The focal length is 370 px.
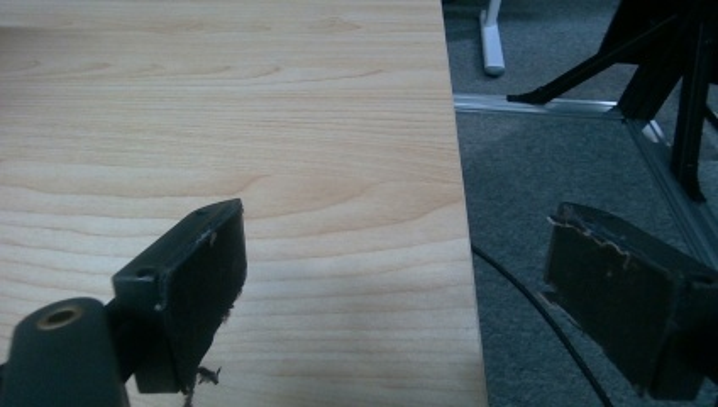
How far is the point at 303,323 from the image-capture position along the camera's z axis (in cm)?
12.5

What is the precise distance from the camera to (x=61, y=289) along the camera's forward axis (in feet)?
0.44

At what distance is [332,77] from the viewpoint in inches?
8.99

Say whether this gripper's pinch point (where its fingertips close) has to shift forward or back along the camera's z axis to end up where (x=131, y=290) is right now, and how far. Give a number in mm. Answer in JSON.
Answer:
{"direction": "back", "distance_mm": 52}

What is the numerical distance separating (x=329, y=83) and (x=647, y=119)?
123.9cm

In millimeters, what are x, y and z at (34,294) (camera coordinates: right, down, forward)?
(-119, 33, 134)

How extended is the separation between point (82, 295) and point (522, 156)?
1.06m

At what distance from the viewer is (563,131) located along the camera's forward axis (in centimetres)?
108.8

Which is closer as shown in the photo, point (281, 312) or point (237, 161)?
point (281, 312)

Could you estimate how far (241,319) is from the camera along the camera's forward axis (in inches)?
4.98

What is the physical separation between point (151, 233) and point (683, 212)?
1.10 meters

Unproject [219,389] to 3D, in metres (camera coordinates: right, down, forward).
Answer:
(-0.042, 0.057, 0.112)

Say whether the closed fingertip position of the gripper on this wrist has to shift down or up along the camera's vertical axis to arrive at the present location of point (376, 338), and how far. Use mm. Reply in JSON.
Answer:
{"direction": "down", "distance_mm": 38}

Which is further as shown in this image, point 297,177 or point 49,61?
point 49,61

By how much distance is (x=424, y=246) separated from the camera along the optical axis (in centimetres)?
14.4

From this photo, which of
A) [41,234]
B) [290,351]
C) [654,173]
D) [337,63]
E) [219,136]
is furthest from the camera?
[654,173]

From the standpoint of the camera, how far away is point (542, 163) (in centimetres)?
100.4

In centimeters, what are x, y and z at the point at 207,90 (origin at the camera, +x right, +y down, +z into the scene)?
(-9.1, -6.8, 22.2)

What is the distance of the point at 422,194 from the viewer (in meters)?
0.16

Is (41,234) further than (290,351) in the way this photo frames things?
Yes

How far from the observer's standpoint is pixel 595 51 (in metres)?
1.37

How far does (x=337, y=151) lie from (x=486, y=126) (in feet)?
3.41

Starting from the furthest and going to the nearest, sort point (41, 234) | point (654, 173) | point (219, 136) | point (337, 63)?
point (654, 173) > point (337, 63) > point (219, 136) > point (41, 234)

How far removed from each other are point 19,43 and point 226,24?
14.9 cm

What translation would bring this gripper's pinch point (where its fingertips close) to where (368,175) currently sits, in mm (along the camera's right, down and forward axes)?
(-4, -19, 59)

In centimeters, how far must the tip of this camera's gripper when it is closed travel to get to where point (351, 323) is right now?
3.8

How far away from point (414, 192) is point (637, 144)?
1173 millimetres
